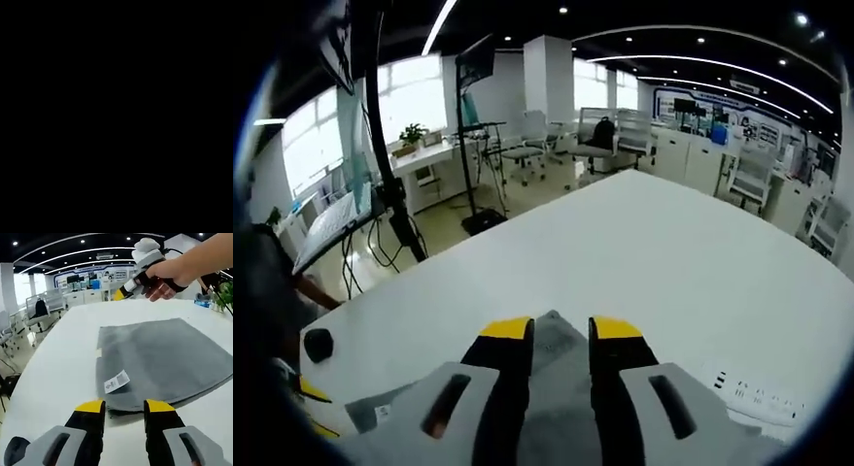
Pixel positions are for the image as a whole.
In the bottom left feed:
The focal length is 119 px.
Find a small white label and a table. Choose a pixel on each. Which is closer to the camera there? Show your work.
Small white label: pixel (116, 382), depth ≈ 21.7 cm
Table: pixel (67, 351), depth ≈ 31.6 cm
Comparison: 21.7 < 31.6
Closer: small white label
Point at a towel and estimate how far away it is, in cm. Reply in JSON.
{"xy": [169, 362], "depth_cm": 26.4}
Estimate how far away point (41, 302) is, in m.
1.79
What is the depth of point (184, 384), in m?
0.20
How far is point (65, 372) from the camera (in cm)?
24.0
